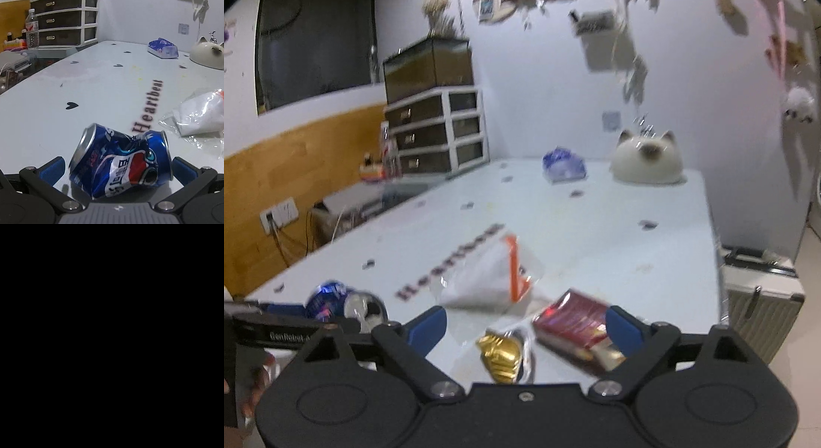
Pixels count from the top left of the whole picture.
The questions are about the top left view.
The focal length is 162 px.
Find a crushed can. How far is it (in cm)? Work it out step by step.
Location: (121, 163)
Opposite edges: (68, 166), (167, 147)
Span in the image = √((167 - 68)² + (166 - 147)²) = 101 px
Actual span ≈ 9.1 cm
Depth = focal length · actual span / span in the image = 162 · 9.1 / 101 = 14.6 cm
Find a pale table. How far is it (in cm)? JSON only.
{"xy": [97, 92], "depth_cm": 33.9}
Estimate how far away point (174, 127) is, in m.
0.256
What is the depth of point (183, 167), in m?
0.117
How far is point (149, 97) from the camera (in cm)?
33.2
